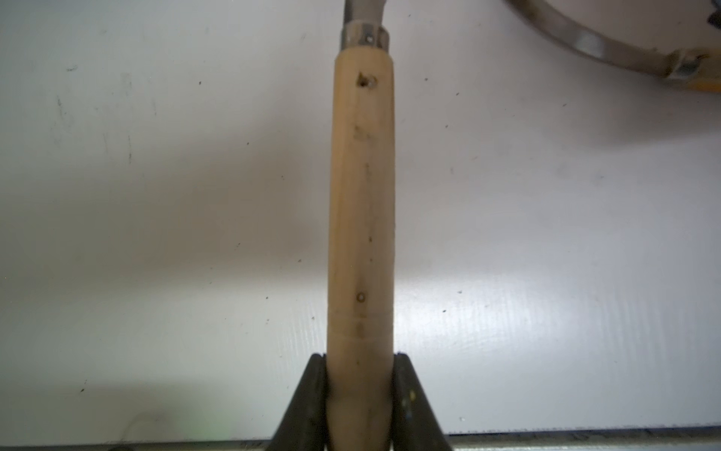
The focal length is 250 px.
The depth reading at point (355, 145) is 76 mm.
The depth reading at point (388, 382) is 70 mm.
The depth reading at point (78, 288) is 234 mm.
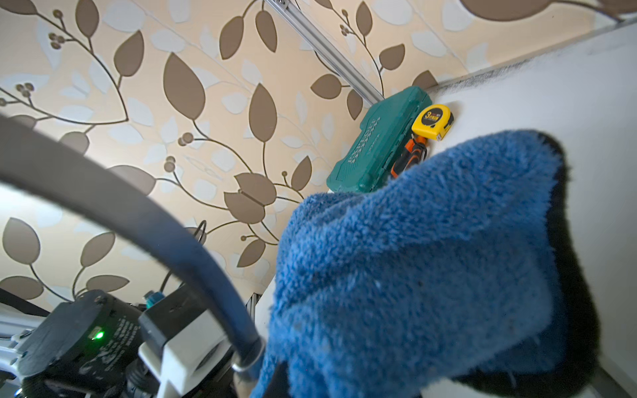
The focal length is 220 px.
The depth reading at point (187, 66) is 601 mm.
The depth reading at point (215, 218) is 690 mm.
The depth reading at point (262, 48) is 635 mm.
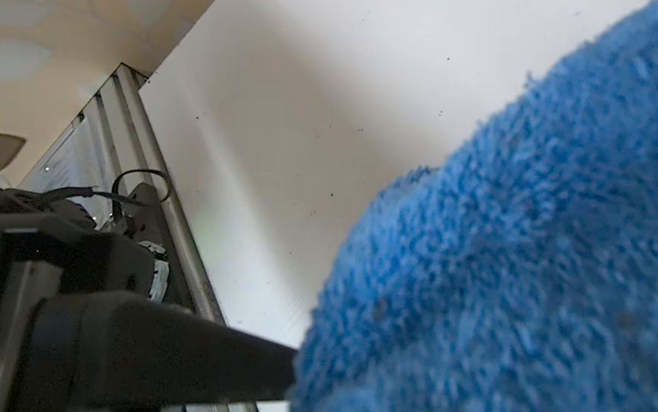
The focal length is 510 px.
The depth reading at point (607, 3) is 262 mm.
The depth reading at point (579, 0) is 274 mm.
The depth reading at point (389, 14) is 375 mm.
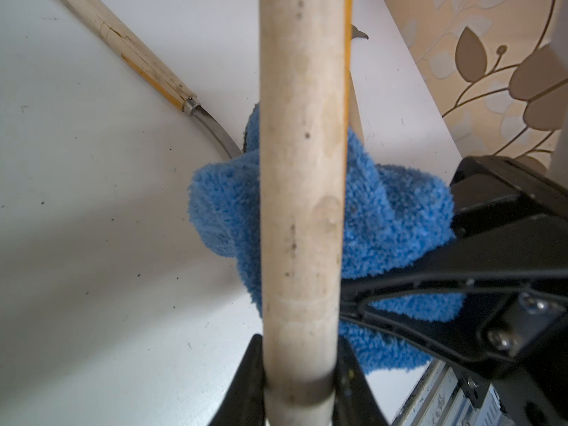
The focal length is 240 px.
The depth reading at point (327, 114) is 53 mm.
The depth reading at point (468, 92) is 525 mm.
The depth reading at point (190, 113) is 242 mm.
